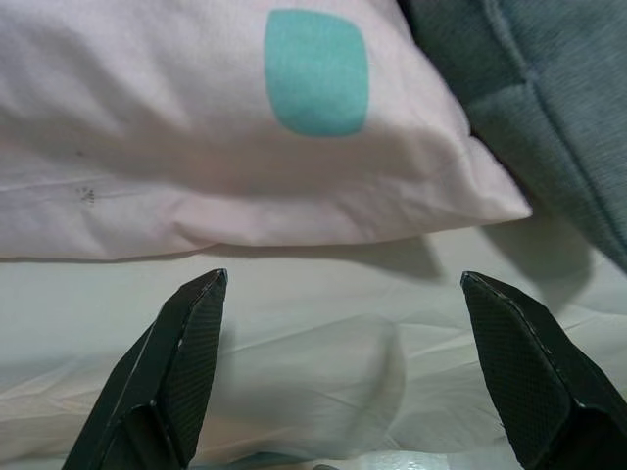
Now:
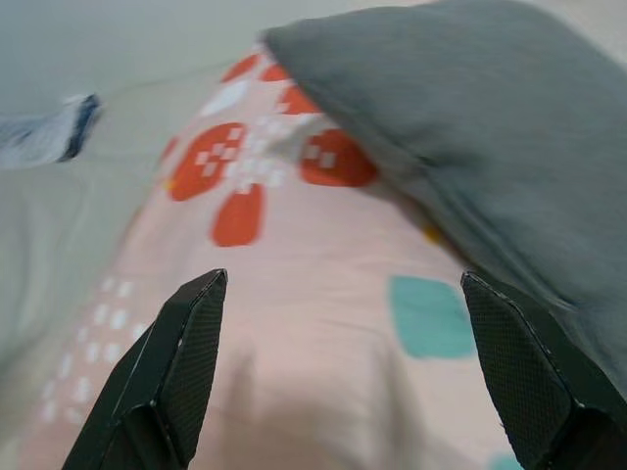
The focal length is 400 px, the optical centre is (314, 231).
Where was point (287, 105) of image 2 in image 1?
out of view
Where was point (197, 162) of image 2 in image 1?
out of view
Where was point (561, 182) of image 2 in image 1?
out of view
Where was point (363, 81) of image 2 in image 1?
out of view
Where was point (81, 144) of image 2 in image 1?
out of view
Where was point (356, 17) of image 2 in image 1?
out of view
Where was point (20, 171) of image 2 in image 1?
out of view
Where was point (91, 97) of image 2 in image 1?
out of view
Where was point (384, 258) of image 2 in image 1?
out of view
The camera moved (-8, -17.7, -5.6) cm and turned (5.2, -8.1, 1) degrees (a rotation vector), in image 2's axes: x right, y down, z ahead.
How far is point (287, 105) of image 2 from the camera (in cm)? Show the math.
In image 1: out of view, so can't triangulate
Depth by eye: about 37.4 cm
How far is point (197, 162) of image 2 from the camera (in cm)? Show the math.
In image 1: out of view, so can't triangulate
Depth by eye: about 34.8 cm
